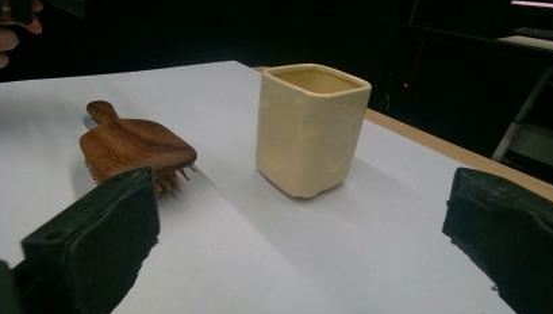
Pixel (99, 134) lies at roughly 27.7 centimetres from the camera.
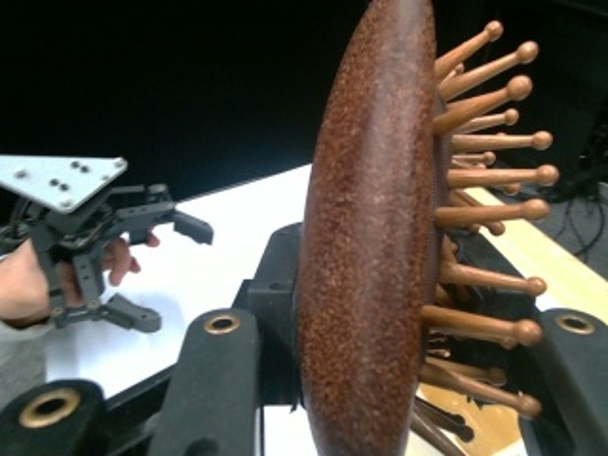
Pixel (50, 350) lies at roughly 43.5 centimetres from the camera.
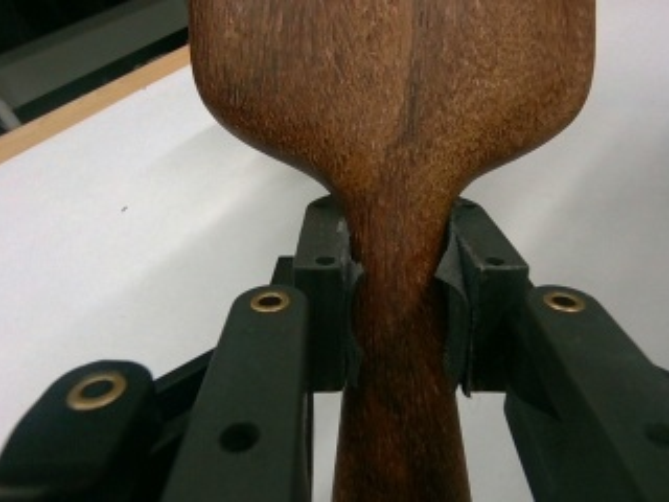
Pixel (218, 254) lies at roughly 25.7 centimetres from the camera.
